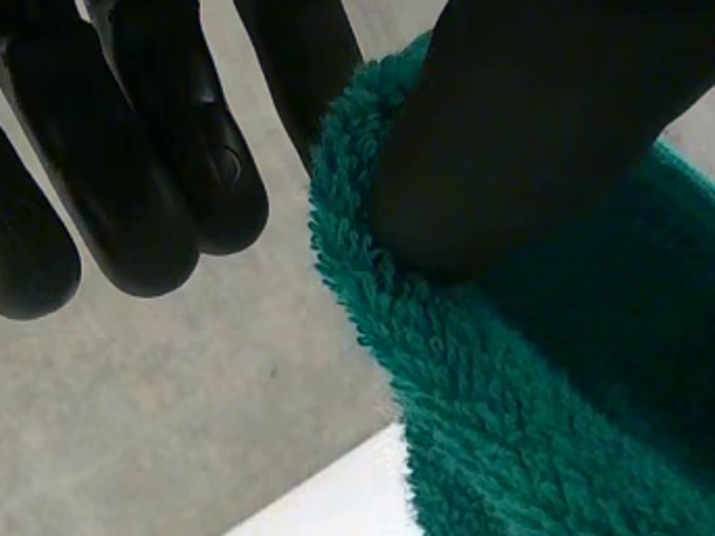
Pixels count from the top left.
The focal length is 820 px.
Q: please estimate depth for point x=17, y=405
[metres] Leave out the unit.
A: 0.660
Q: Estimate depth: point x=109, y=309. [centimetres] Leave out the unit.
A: 67.7
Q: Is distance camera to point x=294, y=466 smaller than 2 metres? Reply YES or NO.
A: YES
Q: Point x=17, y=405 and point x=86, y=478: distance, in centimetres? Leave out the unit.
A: 8.8
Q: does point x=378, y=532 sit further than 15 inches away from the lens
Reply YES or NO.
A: YES
